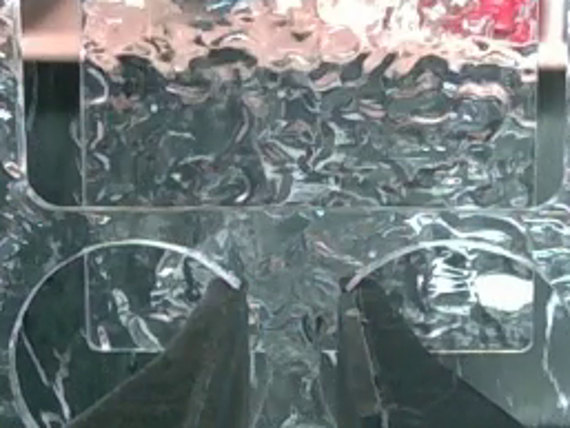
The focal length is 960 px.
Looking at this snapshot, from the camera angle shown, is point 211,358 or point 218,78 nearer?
point 211,358

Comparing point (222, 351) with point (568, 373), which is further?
point (568, 373)

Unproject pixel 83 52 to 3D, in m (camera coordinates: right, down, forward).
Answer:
(-0.028, -0.023, 0.135)

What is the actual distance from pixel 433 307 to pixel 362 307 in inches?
0.62

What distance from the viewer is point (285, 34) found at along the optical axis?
0.443ft

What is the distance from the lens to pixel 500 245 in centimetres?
13.8

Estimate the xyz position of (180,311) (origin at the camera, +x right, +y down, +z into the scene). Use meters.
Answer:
(-0.015, 0.014, 0.141)

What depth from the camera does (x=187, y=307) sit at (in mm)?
141

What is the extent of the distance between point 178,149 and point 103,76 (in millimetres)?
15

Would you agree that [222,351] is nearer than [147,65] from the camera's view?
Yes

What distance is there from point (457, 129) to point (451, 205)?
1.1cm

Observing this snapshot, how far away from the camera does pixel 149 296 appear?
0.140 metres

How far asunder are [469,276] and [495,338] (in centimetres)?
1.0

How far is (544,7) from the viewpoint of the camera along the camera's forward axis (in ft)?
0.434

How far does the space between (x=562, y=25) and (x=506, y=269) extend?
1.40 inches

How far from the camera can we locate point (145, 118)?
0.449ft

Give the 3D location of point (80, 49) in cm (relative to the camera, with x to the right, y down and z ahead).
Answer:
(-2.9, -2.3, 13.5)

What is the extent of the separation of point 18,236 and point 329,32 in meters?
0.053

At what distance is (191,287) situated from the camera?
14.0 centimetres

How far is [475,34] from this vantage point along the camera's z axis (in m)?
0.134

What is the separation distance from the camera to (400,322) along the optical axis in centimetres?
12.0
